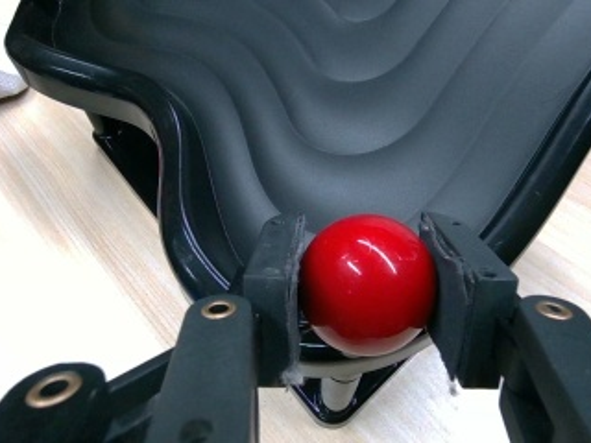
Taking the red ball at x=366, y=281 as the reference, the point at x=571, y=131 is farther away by 0.02m.
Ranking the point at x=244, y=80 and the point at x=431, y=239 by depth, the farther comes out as the point at x=244, y=80.
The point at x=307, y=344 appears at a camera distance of 0.11m.
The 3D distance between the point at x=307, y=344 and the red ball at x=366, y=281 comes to 0.04m.
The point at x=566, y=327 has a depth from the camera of 0.06m.
